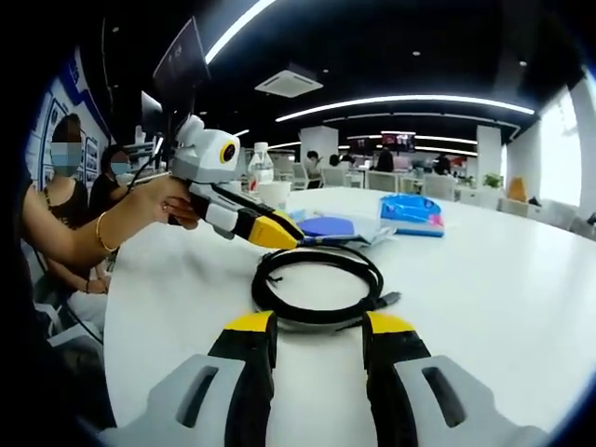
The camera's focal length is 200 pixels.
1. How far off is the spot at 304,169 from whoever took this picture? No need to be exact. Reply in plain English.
The spot at 304,169 is at a depth of 142 in.
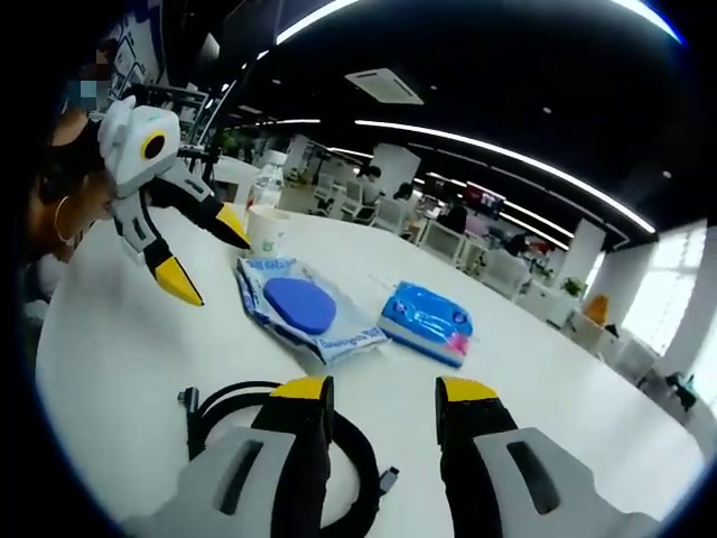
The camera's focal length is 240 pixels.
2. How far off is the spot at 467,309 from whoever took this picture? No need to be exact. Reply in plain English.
The spot at 467,309 is at a depth of 22 in.
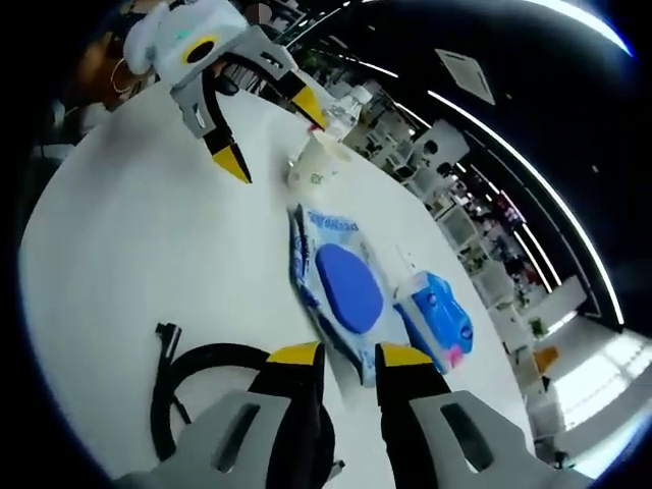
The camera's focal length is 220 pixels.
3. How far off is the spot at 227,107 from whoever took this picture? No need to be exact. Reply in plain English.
The spot at 227,107 is at a depth of 13 in.
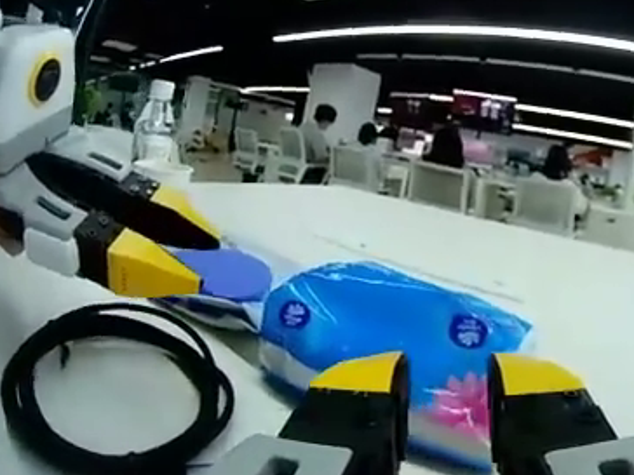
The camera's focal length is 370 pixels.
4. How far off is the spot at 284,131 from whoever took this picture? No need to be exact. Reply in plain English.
The spot at 284,131 is at a depth of 149 in.
